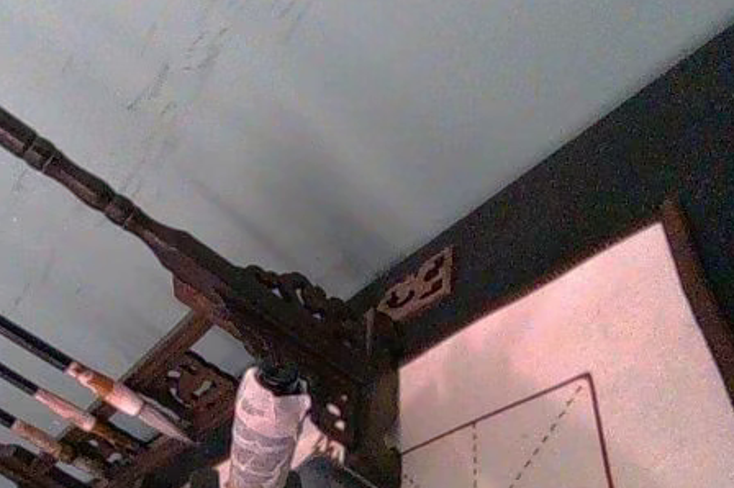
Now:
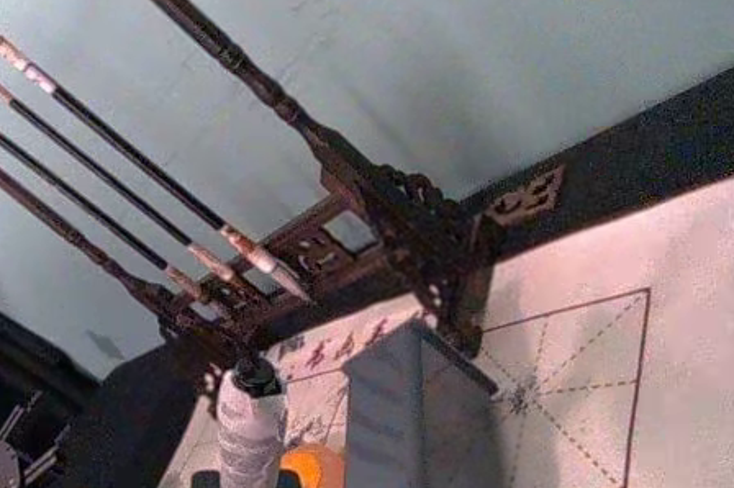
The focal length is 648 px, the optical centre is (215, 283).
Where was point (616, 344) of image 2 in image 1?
[570, 452]
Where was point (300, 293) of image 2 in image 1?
[178, 435]
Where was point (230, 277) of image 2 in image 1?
[92, 426]
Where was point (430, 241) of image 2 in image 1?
[318, 350]
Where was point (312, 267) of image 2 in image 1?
[187, 401]
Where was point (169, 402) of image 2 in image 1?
out of view
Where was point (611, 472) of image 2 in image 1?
out of view
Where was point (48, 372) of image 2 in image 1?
out of view
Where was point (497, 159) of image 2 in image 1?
[379, 248]
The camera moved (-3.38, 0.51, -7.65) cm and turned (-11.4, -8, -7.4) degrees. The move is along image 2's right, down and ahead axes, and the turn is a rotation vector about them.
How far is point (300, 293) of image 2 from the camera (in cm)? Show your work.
Same point in image 1: (178, 435)
Lens distortion: small
With the camera's turn undone = (178, 435) rotated by (11.4, 8, 7.4) degrees = (258, 303)
Shift in x = 258 - 300 = -42 px
Pixels from centre = 258 - 215 = 43 px
Depth = (focal length * move right - pixels from centre * move ahead) / shift = (648 * (-3.38) - 43 * (-7.65)) / (-42) = (-2190.24 - (-328.95)) / (-42) = -1861.29 / (-42) = 44.3 cm
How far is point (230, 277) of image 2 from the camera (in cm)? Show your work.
Same point in image 1: (92, 426)
Lens distortion: small
With the camera's turn undone = (92, 426) rotated by (11.4, 8, 7.4) degrees = (177, 283)
Shift in x = 177 - 230 = -53 px
Pixels from centre = 177 - 215 = -38 px
Depth = (focal length * move right - pixels from centre * move ahead) / shift = (648 * (-3.38) - (-38) * (-7.65)) / (-53) = (-2190.24 - 290.7) / (-53) = -2480.94 / (-53) = 46.8 cm
